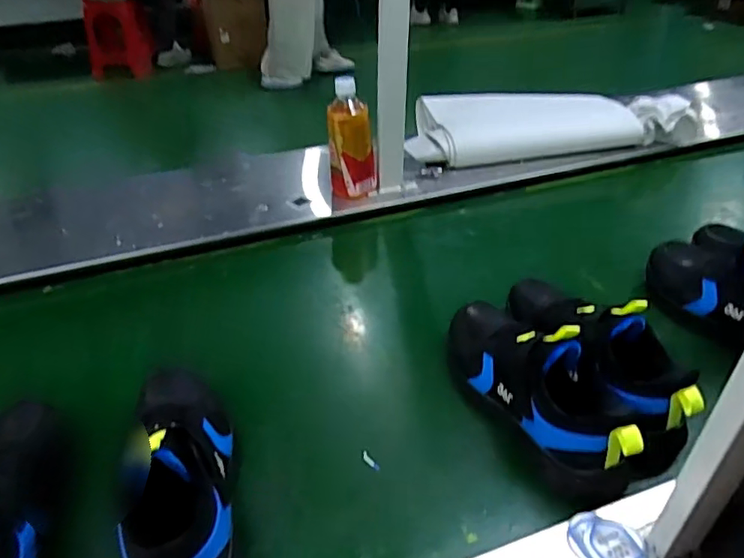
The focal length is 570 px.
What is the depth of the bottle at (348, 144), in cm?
93.6
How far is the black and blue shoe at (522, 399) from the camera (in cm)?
60.2
